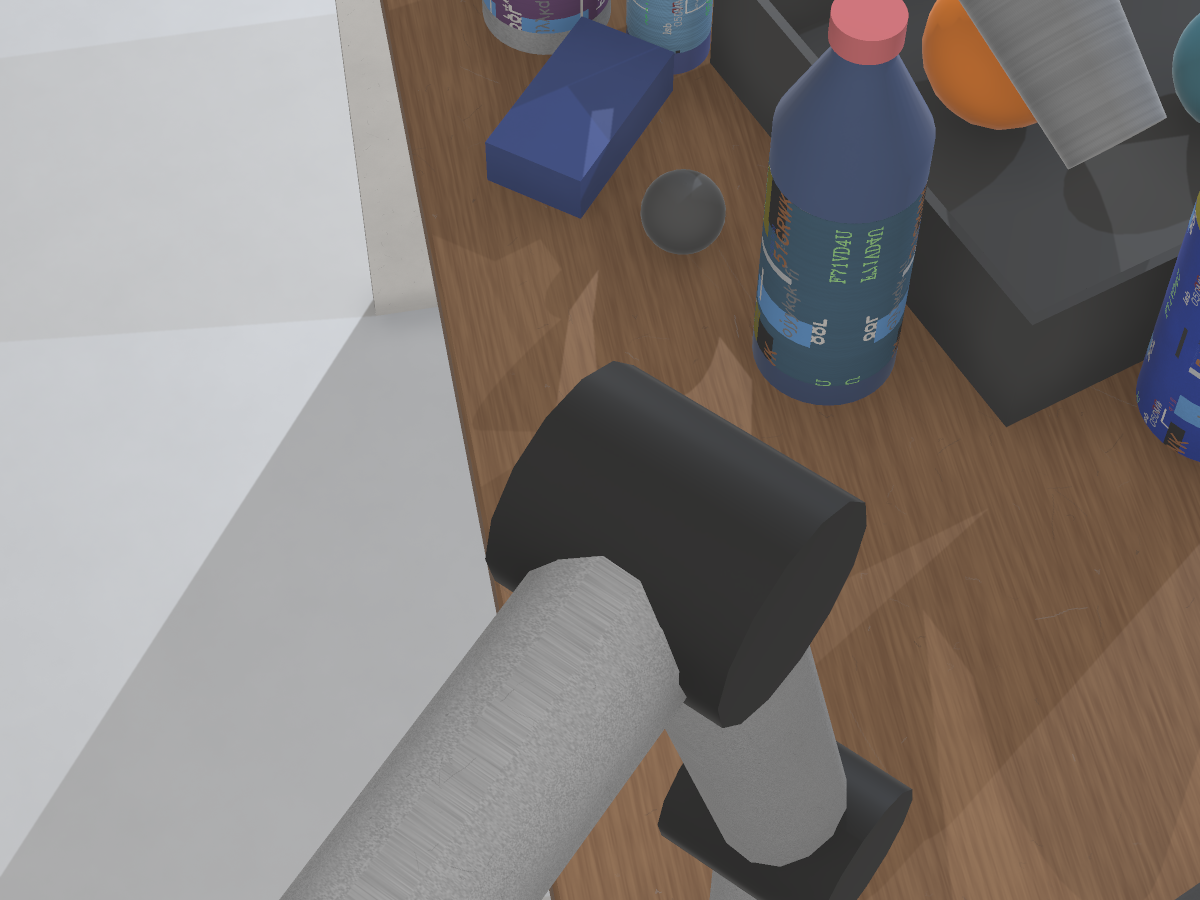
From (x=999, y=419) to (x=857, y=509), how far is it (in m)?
0.570

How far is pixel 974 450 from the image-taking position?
1024 millimetres

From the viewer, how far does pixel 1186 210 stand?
3.612 feet

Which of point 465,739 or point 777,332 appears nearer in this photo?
point 465,739

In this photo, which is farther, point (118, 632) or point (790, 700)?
point (118, 632)

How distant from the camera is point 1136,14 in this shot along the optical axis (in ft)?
3.859

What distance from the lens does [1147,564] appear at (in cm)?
99.0

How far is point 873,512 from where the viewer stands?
100.5 centimetres

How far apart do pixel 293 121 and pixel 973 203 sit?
4.072ft

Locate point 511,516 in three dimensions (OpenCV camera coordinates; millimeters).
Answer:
(-18, 14, 476)

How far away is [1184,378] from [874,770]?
0.335 meters

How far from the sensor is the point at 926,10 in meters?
1.178

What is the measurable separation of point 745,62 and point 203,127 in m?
1.202

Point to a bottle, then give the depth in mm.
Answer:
(842, 211), 928 mm

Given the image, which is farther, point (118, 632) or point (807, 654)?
point (118, 632)

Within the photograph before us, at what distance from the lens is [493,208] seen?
43.50 inches

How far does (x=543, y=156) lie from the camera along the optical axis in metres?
1.088

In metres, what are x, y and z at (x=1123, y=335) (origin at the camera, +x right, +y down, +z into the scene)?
(0.234, -0.051, 1.023)
